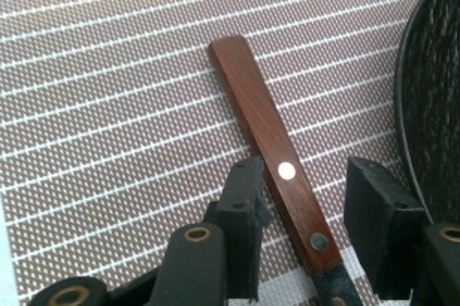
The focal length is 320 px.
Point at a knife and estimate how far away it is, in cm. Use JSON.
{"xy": [263, 130], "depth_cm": 12.0}
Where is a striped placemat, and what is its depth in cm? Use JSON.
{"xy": [118, 144], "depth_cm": 12.3}
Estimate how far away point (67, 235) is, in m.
0.111
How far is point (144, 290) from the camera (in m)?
0.069
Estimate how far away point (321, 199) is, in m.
0.125
